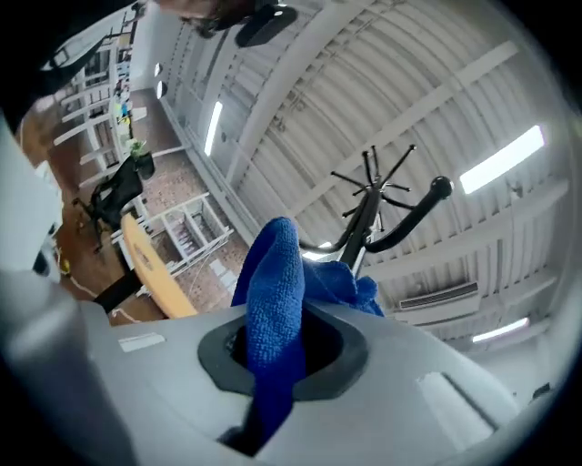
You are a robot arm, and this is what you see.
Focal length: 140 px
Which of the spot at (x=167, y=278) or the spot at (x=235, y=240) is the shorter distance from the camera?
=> spot at (x=167, y=278)
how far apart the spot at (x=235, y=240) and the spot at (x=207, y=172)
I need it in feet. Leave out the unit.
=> 7.1
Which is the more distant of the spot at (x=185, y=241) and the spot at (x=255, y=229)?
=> spot at (x=255, y=229)
